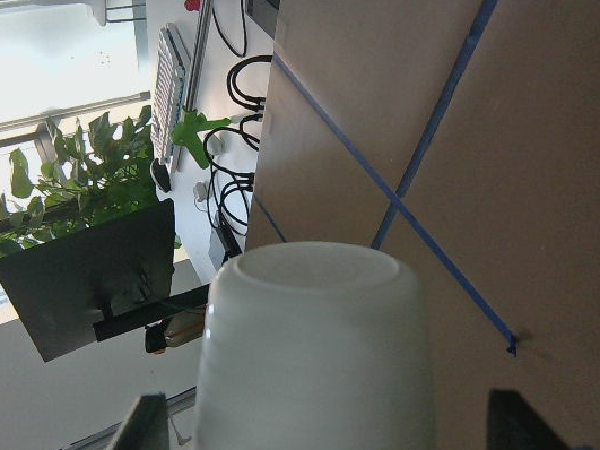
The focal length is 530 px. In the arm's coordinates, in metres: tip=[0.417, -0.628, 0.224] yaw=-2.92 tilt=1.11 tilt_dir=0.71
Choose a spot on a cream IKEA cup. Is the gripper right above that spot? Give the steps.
Cream IKEA cup: pixel (314, 395)
Where the gripper would land: (324, 402)
Gap right in the image ~ 0.006 m
Gap up in the image ~ 0.015 m
Image right, in the arm's axes = (cos(yaw), sin(yaw)) = (cos(-2.92), sin(-2.92)) = (-0.976, -0.220)
Image up, in the arm's axes = (-sin(yaw), cos(yaw)) = (0.220, -0.976)
Move = gap right * image right + gap up * image up = 0.006 * (-0.976, -0.220) + 0.015 * (0.220, -0.976) = (-0.003, -0.016) m
New position = tip + move = (0.417, -0.628) + (-0.003, -0.016) = (0.414, -0.644) m
Distance to move = sqrt((-0.003)**2 + (-0.016)**2) = 0.016 m
Lined up (within 0.02 m)? 0.016 < 0.02, so yes
